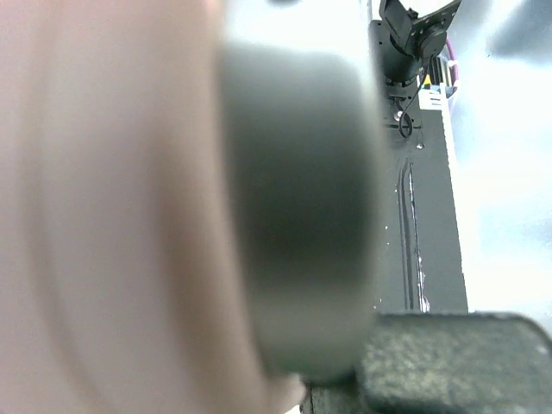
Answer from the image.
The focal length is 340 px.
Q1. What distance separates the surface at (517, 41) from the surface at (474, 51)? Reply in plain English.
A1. 83 millimeters

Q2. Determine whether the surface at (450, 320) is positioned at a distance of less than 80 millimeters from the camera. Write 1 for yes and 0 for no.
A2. 1

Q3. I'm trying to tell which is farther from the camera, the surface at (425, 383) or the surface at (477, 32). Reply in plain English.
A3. The surface at (477, 32) lies farther out.

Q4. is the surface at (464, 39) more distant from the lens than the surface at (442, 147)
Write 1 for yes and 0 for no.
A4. 1

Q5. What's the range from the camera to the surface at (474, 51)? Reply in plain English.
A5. The surface at (474, 51) sits about 553 millimeters away.

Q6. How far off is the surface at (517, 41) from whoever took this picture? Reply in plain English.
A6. Estimated at 565 millimeters.

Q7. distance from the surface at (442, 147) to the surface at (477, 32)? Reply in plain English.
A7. I'd say 247 millimeters.

